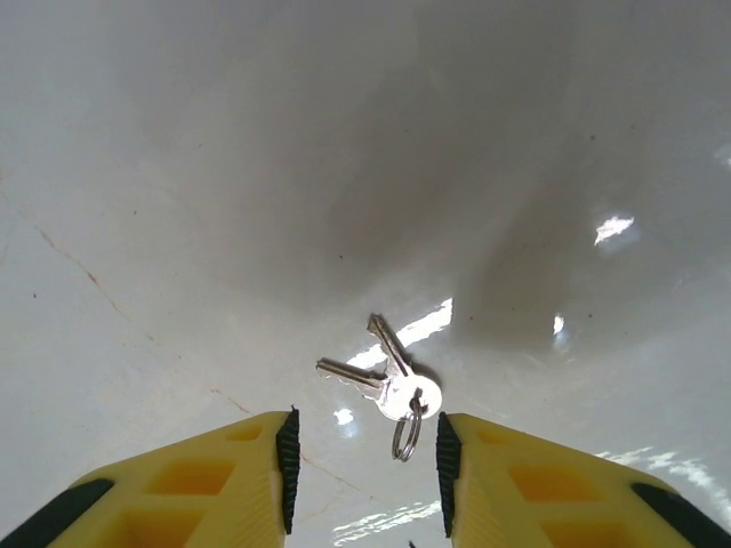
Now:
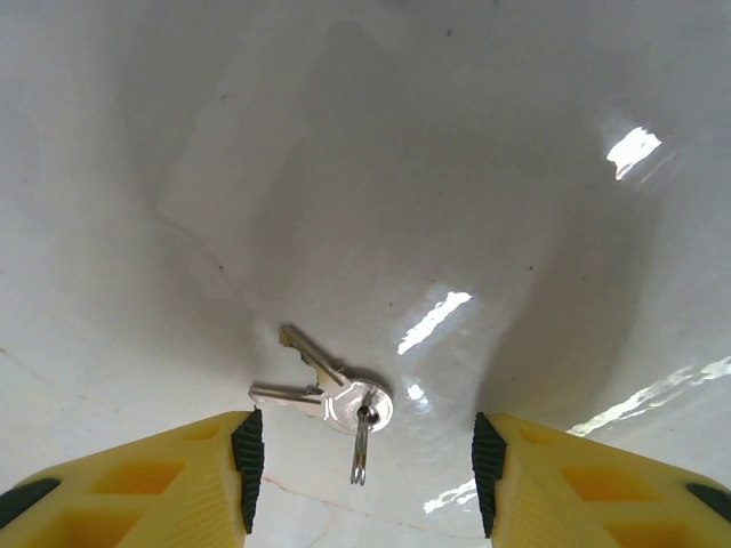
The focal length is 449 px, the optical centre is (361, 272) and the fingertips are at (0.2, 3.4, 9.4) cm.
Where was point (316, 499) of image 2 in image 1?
[331, 475]
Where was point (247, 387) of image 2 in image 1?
[315, 361]
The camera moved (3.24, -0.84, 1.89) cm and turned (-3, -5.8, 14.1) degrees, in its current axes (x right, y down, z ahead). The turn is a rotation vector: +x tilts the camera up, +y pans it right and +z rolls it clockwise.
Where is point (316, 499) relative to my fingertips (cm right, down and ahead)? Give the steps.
Same point in image 1: (331, 475)
Lens distortion: small
With the camera's turn undone = (331, 475) rotated by (3, 5.8, -14.1) degrees = (423, 444)
Disparity in x = 423 - 316 = 107 px
Pixels from centre = 423 - 361 = 62 px
Depth = (focal length · move right - pixels from centre · move ahead) / disparity = (449 · 3.24 - 62 · 1.89) / 107 = (1454.76 - 117.18) / 107 = 1337.58 / 107 = 12.5 cm
Right of the camera = (x - centre x) · depth / focal length = (316 - 361) · 12.5 / 449 = -1.3 cm
Down from the camera = (y - centre y) · depth / focal length = (499 - 272) · 12.5 / 449 = 6.3 cm
From the fingertips = (right, down, depth) - fingertips = (-1.3, 6.3, 12.5) - (0.2, 3.4, 9.4) = (-1.5, 2.9, 3.1) cm
Between the fingers? no
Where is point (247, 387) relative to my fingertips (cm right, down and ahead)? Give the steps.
Same point in image 1: (315, 361)
Lens distortion: small
With the camera's turn undone = (315, 361) rotated by (3, 5.8, -14.1) degrees = (380, 340)
Disparity in x = 380 - 247 = 133 px
Pixels from centre = 380 - 361 = 19 px
Depth = (focal length · move right - pixels from centre · move ahead) / disparity = (449 · 3.24 - 19 · 1.89) / 133 = (1454.76 - 35.91) / 133 = 1418.85 / 133 = 10.7 cm
Right of the camera = (x - centre x) · depth / focal length = (247 - 361) · 10.7 / 449 = -2.7 cm
Down from the camera = (y - centre y) · depth / focal length = (387 - 272) · 10.7 / 449 = 2.7 cm
From the fingertips = (right, down, depth) - fingertips = (-2.7, 2.7, 10.7) - (0.2, 3.4, 9.4) = (-2.9, -0.7, 1.3) cm
Between the fingers? maybe
